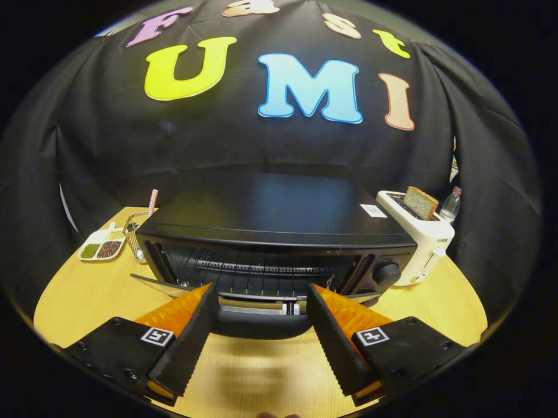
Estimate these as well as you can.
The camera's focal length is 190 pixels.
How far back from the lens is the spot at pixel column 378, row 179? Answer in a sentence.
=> The spot at pixel column 378, row 179 sits 0.641 m from the camera.
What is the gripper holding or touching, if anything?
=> The gripper doesn't seem to be holding anything, though its fingertips are close to the front of the black oven.
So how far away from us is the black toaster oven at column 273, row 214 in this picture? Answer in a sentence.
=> Looking through the camera, the black toaster oven at column 273, row 214 is about 0.217 m away.
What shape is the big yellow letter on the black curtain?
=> It is shaped like a capital U.
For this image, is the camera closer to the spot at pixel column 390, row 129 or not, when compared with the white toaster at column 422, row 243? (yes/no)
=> no
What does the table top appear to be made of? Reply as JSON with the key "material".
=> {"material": "wood"}
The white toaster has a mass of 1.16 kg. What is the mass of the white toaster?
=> 1.16 kg
